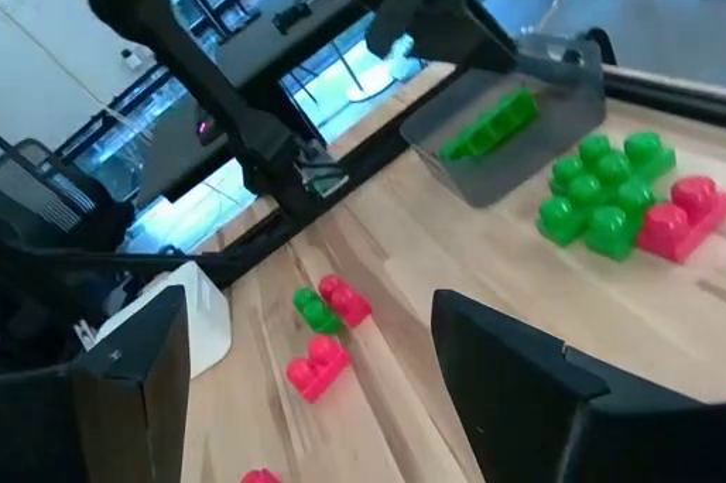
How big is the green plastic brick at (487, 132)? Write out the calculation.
Real span ≈ 11.2 cm
Endpoints: (454, 160), (533, 96)
Apparent span = sqrt((533 - 454)^2 + (160 - 96)^2) = 102 px
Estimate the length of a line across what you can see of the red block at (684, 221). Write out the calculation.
Real span ≈ 4.2 cm
Endpoints: (665, 203), (703, 239)
Apparent span = sqrt((703 - 665)^2 + (239 - 203)^2) = 52 px
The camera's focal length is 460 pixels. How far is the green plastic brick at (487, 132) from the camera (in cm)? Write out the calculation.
Distance from the camera = focal length * real span / apparent span = 460 * 11.2 / 102 = 50.5 cm
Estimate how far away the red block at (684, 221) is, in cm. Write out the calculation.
Distance from the camera = focal length * real span / apparent span = 460 * 4.2 / 52 = 37.2 cm
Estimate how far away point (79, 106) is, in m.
2.958
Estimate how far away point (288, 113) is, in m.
1.040
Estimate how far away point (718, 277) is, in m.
0.334
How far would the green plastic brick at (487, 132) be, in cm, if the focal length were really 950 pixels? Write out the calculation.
Distance from the camera = focal length * real span / apparent span = 950 * 11.2 / 102 = 104.3 cm
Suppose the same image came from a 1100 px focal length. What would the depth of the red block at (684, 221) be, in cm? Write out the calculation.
Distance from the camera = focal length * real span / apparent span = 1100 * 4.2 / 52 = 88.8 cm
